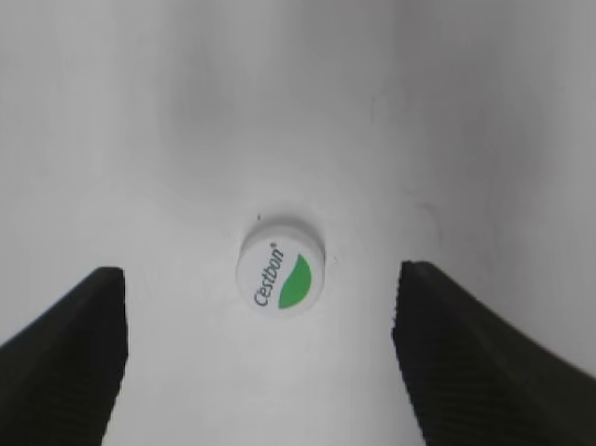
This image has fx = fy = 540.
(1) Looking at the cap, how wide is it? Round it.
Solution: Maybe 3 centimeters.
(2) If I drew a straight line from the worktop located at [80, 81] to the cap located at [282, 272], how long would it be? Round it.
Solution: Approximately 10 centimeters.
